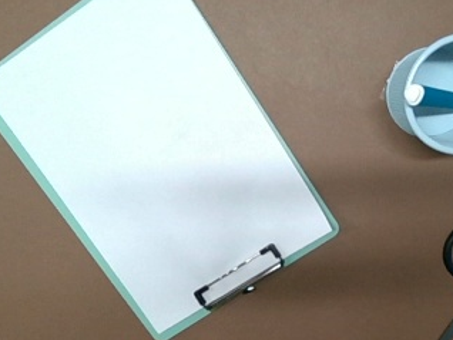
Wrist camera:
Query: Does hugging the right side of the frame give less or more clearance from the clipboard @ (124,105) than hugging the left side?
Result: more
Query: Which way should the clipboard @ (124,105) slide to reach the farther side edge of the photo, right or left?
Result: right
